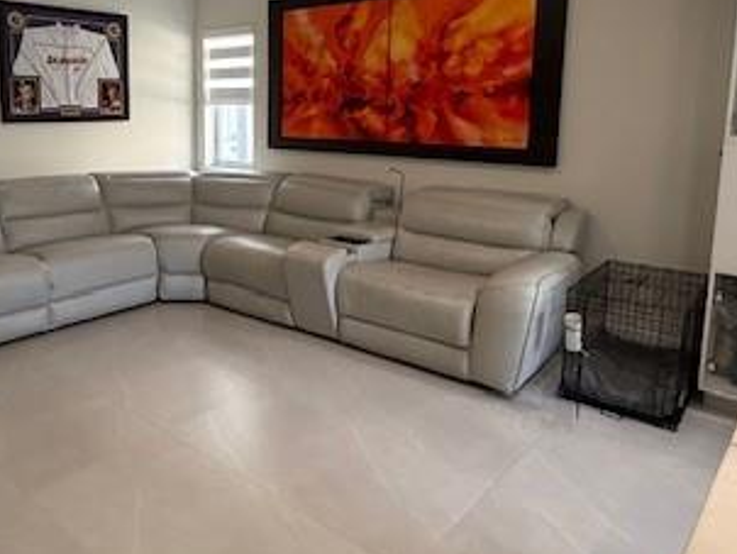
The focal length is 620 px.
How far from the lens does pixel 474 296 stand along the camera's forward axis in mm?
3056

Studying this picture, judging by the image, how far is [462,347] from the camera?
3054mm

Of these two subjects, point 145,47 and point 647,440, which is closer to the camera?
point 647,440

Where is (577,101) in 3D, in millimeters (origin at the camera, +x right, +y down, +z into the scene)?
(1132, -1007, 3523)

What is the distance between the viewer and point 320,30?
14.1 ft

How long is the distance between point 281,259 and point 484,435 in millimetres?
1528

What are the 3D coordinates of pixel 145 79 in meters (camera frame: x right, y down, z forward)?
(-1.91, -1.69, 4.84)

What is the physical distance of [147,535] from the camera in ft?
6.45

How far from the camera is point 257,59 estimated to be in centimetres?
480

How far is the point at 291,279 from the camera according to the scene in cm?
356

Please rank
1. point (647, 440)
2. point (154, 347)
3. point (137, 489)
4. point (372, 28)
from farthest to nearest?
point (372, 28) > point (154, 347) > point (647, 440) > point (137, 489)

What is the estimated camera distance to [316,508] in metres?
2.17

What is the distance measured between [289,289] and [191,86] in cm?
268

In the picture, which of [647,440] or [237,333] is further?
[237,333]

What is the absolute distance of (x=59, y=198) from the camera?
159 inches

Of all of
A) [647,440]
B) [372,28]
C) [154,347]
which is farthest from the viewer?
[372,28]

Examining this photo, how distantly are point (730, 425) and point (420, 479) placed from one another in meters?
1.47

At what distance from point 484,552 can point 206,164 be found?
4264 mm

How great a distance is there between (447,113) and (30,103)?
2986 mm

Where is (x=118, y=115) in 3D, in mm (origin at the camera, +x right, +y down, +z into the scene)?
(-2068, -1329, 4690)

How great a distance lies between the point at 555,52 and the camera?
3490mm

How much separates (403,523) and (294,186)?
8.98ft
